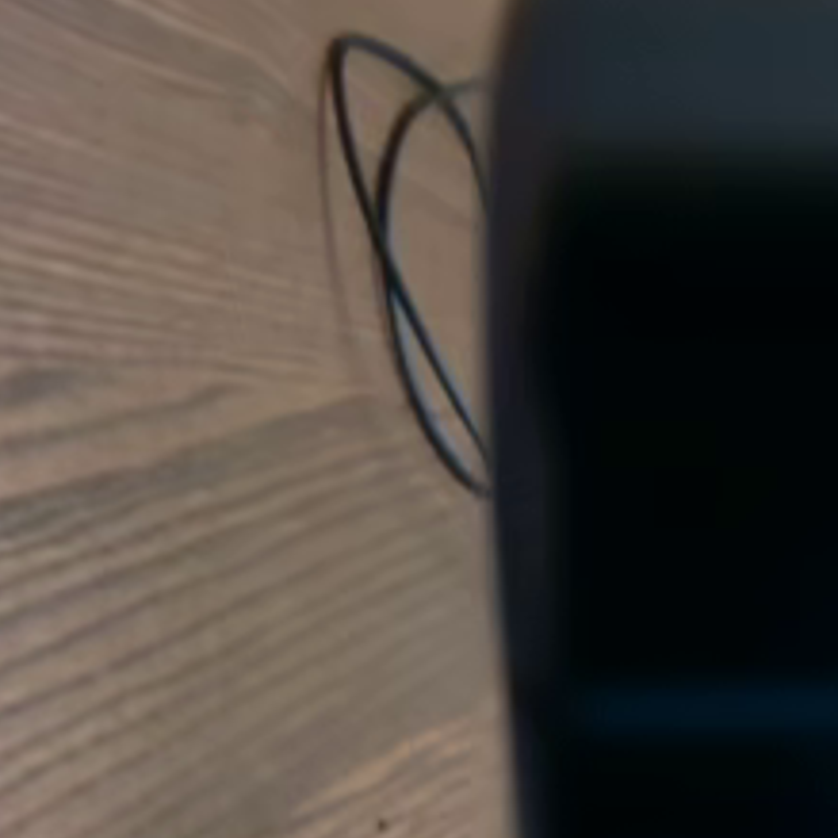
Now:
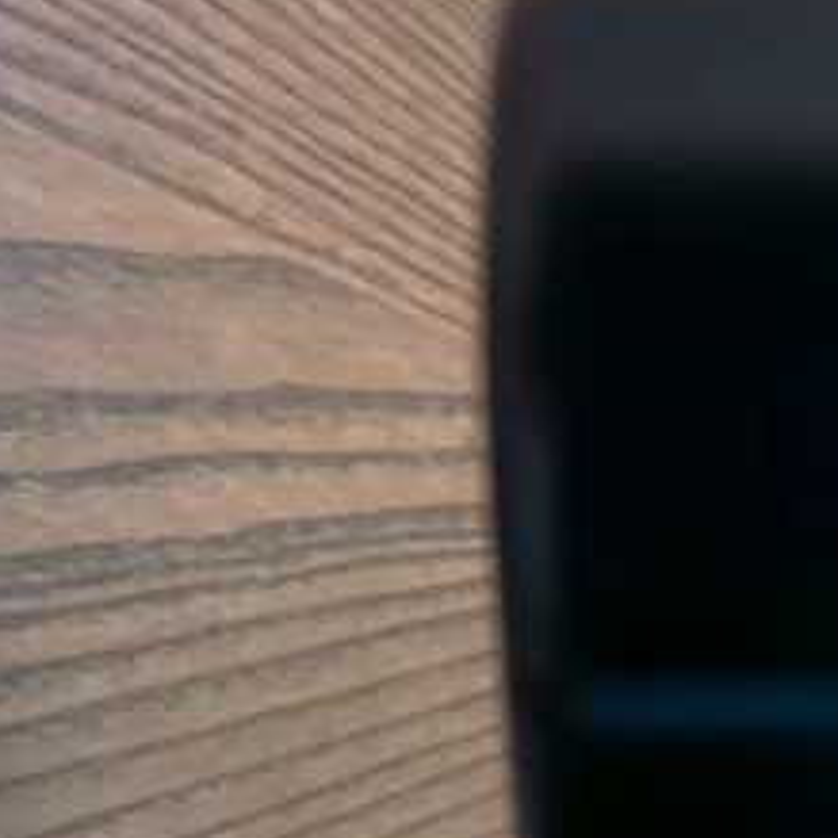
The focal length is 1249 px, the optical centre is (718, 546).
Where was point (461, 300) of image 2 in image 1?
out of view
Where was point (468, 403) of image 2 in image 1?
out of view
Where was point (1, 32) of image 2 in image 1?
out of view
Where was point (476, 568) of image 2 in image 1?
out of view
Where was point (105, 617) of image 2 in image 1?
out of view
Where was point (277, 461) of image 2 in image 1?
out of view
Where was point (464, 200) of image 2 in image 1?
out of view
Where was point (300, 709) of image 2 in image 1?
out of view
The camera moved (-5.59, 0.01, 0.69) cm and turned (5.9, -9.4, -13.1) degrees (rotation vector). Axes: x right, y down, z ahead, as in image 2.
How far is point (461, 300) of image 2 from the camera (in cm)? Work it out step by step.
Match in image 1: out of view, so can't triangulate
Depth by eye: about 24.0 cm
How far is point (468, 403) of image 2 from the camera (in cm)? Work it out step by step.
Match in image 1: out of view, so can't triangulate
Depth by eye: about 24.4 cm
